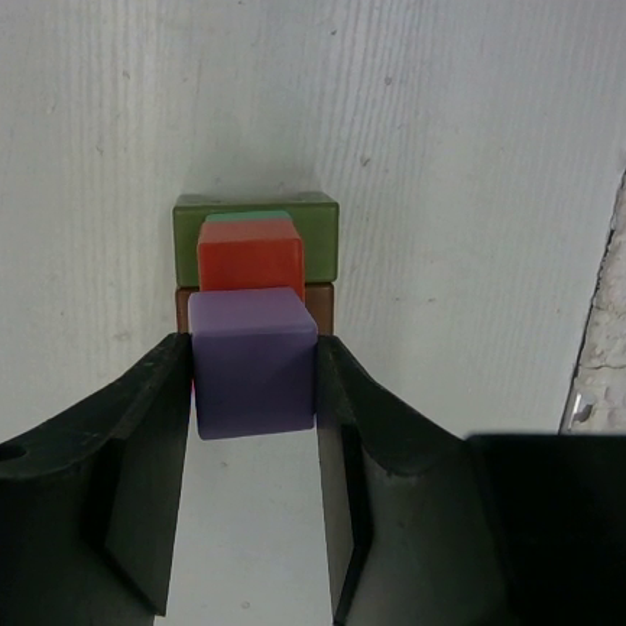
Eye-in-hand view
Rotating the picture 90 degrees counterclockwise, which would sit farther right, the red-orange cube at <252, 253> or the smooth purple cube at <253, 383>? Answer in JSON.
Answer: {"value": "the smooth purple cube"}
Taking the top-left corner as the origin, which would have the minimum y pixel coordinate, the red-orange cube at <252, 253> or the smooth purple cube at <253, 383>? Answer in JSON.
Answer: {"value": "the red-orange cube"}
